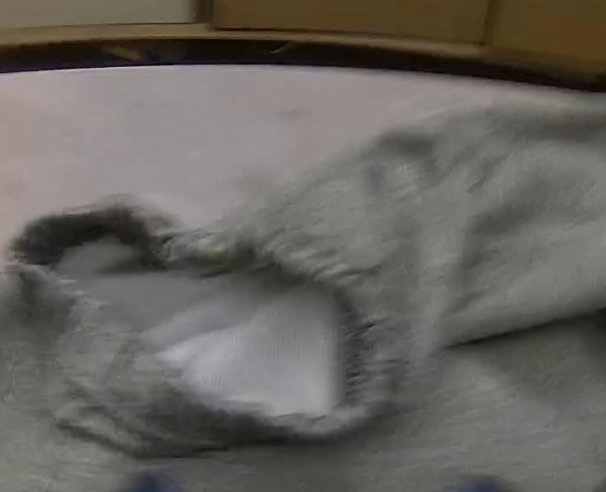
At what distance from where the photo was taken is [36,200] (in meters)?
0.34

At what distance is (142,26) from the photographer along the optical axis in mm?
1334

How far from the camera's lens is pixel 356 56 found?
56.97 inches

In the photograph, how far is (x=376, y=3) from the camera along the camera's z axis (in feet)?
4.35

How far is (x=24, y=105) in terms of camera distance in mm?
409

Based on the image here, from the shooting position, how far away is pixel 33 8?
4.190 ft

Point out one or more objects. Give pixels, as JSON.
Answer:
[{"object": "soft grey fleece garment", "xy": [278, 461]}]

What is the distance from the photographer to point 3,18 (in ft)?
4.20

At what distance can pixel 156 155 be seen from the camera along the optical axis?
37.5 cm
